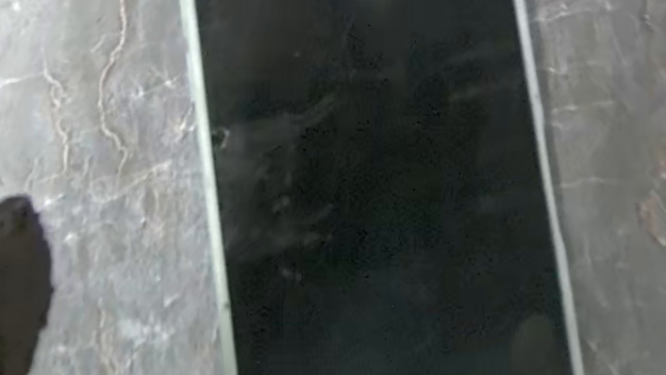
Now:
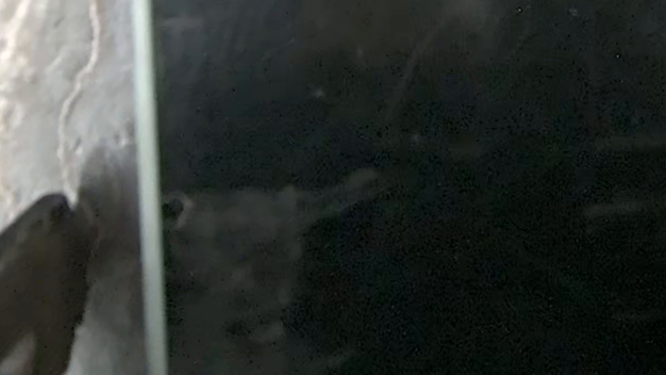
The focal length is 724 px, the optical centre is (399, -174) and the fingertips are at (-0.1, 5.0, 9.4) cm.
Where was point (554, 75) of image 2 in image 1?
[425, 23]
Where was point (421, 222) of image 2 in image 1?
[363, 121]
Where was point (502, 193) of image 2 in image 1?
[405, 96]
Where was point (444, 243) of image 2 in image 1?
[377, 131]
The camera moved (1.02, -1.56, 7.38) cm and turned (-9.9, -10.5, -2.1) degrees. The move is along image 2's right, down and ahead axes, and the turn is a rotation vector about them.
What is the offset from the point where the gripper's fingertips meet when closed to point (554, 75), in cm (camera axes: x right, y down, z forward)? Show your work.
In image 1: (425, 23)
Lens distortion: small
Without the rotation = (425, 23) rotated by (9.9, 10.5, 2.1) degrees = (553, -101)
Shift in y = -101 - 75 = -176 px
Pixels from centre = -101 - (-174) = 73 px
Depth = (focal length * move down - pixels from centre * move ahead) / shift = (724 * (-1.56) - 73 * 7.38) / (-176) = (-1129.44 - 538.74) / (-176) = -1668.18 / (-176) = 9.5 cm
Right of the camera ≈ 2.0 cm
Down from the camera ≈ 3.0 cm
From the fingertips = (right, down, depth) - fingertips = (2.0, 3.0, 9.5) - (-0.1, 5.0, 9.4) = (2.1, -2.0, 0.1) cm
Is that point where the fingertips would close? maybe
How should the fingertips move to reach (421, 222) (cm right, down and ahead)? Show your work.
In image 1: (363, 121)
Lens distortion: small
Without the rotation = (363, 121) rotated by (9.9, 10.5, 2.1) degrees = (487, -14)
Shift in y = -14 - 222 = -236 px
Pixels from centre = -14 - (-174) = 160 px
Depth = (focal length * move down - pixels from centre * move ahead) / shift = (724 * (-1.56) - 160 * 7.38) / (-236) = (-1129.44 - 1180.8) / (-236) = -2310.24 / (-236) = 9.8 cm
Right of the camera ≈ 0.3 cm
Down from the camera ≈ 5.0 cm
From the fingertips = (right, down, depth) - fingertips = (0.3, 5.0, 9.8) - (-0.1, 5.0, 9.4) = (0.4, 0.0, 0.4) cm
Is that point where the fingertips would close? yes
